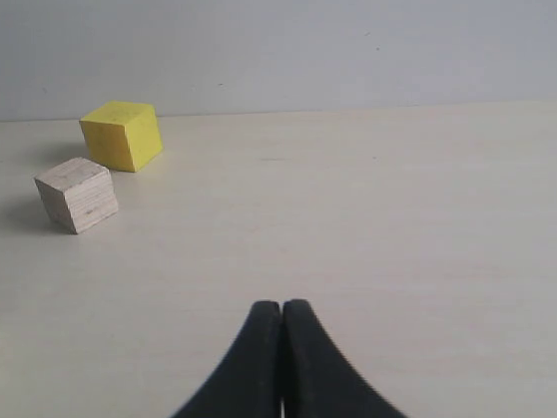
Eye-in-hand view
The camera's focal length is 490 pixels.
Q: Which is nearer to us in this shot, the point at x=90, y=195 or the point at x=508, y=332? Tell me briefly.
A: That would be the point at x=508, y=332.
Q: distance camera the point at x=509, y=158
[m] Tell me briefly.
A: 0.543 m or so.
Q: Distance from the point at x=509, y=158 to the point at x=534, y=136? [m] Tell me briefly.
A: The distance is about 0.067 m.
